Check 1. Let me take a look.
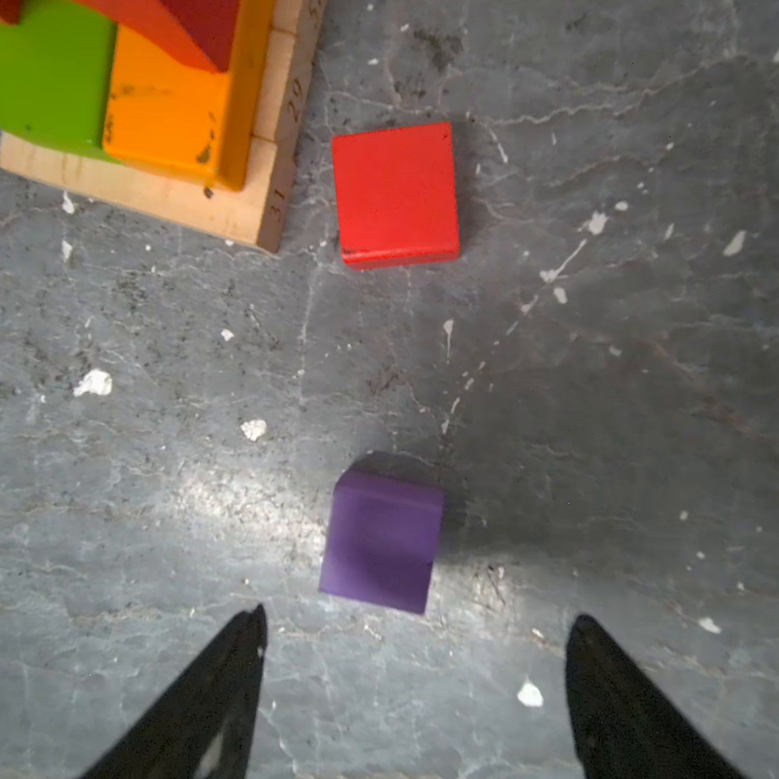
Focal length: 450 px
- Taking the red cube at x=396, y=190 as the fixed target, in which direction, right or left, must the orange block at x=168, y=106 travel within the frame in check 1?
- Right
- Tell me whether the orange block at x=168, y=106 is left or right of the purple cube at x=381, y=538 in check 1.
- Left
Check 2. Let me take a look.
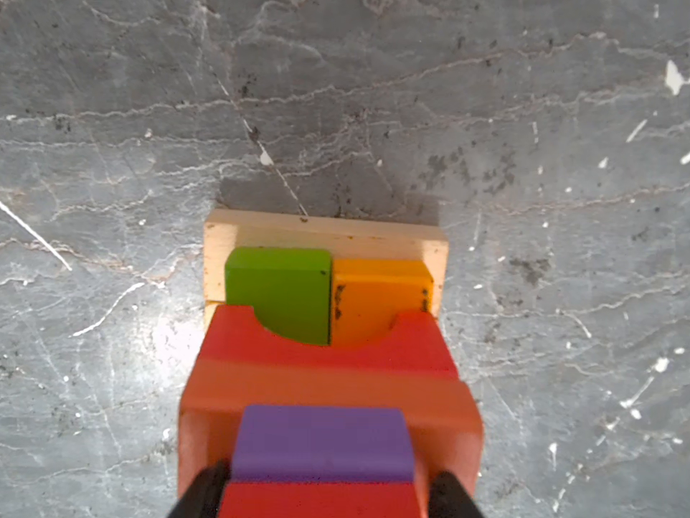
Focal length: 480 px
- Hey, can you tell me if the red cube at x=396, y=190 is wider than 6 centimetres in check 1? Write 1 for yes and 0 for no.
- 0
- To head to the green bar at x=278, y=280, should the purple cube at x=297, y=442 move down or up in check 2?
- Up
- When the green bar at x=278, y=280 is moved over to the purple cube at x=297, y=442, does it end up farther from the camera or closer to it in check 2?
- Closer
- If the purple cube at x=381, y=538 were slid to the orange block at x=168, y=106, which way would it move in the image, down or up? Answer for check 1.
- Up
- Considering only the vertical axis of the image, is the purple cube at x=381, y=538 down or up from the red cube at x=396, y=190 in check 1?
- Down
